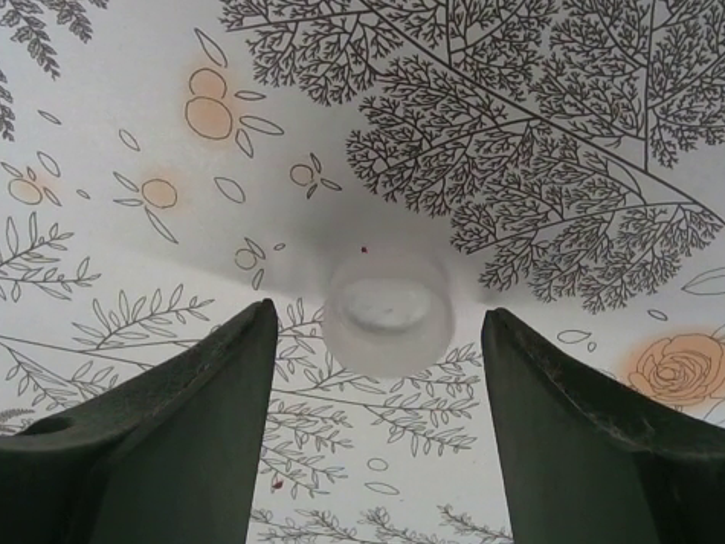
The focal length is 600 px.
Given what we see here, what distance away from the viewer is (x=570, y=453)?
0.263 ft

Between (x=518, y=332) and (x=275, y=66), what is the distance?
76 millimetres

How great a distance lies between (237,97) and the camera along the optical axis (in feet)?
0.436

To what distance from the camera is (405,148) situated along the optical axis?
5.38 inches

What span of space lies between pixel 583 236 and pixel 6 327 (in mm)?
160

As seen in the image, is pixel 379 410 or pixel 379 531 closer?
pixel 379 410

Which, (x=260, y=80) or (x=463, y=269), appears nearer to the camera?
(x=260, y=80)

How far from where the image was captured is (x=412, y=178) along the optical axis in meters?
0.140

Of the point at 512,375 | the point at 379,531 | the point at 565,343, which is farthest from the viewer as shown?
the point at 379,531

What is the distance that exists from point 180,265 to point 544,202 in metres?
0.093

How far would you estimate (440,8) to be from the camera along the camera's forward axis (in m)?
0.120

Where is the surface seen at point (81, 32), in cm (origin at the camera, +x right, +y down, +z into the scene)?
(-6.0, -5.2, 12.8)

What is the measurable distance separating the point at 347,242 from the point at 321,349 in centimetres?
3.6

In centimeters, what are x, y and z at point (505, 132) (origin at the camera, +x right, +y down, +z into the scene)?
(3.2, -3.1, 13.3)

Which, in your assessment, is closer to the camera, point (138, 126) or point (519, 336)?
point (519, 336)

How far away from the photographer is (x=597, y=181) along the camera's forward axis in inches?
5.40

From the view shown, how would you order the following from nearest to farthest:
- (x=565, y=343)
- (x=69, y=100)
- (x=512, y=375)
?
(x=512, y=375), (x=69, y=100), (x=565, y=343)

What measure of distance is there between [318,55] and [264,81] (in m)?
0.013

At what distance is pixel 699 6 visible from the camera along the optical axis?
0.115m

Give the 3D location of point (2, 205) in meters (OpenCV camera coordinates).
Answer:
(-0.091, -0.017, 0.153)

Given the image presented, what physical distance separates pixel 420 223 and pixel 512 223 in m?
0.022

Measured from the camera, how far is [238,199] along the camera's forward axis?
0.147 metres

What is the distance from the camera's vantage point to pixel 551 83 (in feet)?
0.413
